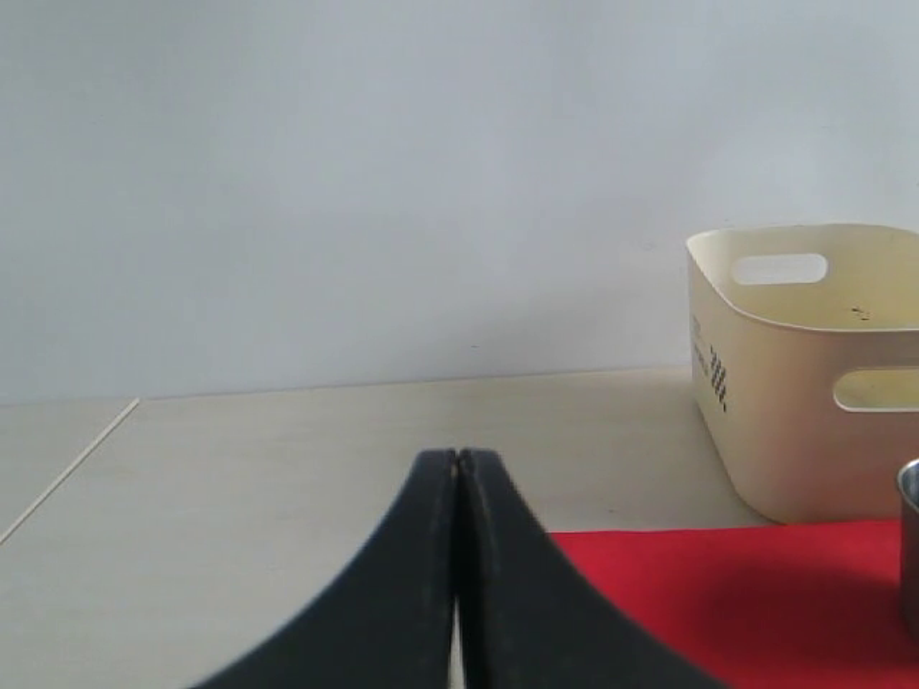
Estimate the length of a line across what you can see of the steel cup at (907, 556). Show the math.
Real span ≈ 8.3 cm
Edge pixels: (907, 462), (907, 625)
Apparent span = 625 - 462 = 163 px
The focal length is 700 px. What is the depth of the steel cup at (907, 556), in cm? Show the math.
Depth = focal length * real span / apparent span = 700 * 8.3 / 163 = 35.6 cm
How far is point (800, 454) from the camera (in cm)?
42.7
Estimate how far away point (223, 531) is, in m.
0.51
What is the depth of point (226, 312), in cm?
70.0
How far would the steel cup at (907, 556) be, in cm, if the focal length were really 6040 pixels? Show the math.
Depth = focal length * real span / apparent span = 6040 * 8.3 / 163 = 307.6 cm
